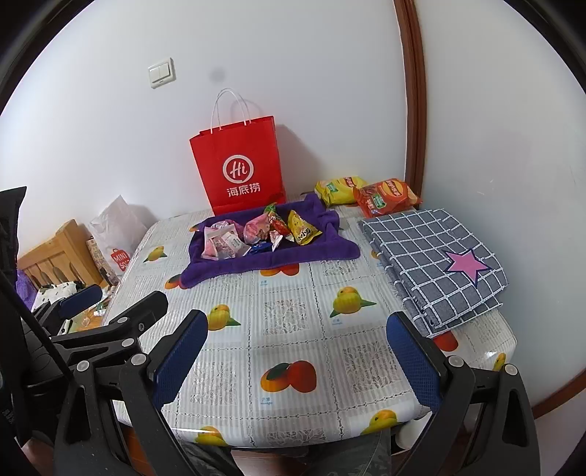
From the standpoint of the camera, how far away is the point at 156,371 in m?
0.062

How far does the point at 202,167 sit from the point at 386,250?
20.01 inches

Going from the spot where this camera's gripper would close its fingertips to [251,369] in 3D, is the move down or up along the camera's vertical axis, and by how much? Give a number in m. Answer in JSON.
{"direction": "down", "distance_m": 0.148}

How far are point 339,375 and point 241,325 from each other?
188 mm

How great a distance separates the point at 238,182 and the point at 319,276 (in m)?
0.348

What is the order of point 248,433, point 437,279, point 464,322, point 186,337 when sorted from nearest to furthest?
point 186,337, point 248,433, point 464,322, point 437,279

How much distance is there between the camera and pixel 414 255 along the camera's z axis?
0.418 m

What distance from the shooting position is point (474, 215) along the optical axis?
1.589ft

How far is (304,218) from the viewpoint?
609mm

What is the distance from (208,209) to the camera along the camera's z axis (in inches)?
29.29

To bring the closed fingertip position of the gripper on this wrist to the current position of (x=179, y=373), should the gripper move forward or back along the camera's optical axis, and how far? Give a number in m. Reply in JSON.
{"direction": "back", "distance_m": 0.053}

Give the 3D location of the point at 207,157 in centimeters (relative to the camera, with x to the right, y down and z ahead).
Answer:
(-24.0, -24.4, 53.2)

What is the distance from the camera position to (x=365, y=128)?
0.641 metres

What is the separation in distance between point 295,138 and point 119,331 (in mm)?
689

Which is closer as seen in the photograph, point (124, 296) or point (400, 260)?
point (400, 260)

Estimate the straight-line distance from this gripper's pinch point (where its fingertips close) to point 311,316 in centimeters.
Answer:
25.7

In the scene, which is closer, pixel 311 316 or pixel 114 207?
pixel 311 316

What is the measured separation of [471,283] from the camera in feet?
1.087

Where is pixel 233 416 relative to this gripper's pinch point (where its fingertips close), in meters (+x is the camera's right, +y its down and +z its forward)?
(-0.092, 0.200, 0.116)

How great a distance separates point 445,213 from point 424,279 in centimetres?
27.6

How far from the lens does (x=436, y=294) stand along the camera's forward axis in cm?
32.9

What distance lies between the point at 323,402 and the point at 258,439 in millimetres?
105

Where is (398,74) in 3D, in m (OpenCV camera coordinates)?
(0.336, -0.581, 0.519)

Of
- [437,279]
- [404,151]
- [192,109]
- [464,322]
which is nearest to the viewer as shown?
[464,322]

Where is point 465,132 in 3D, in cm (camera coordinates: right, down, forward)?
(46.3, -32.2, 42.5)

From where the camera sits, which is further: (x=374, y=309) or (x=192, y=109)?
(x=192, y=109)

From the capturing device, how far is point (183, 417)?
0.236 meters
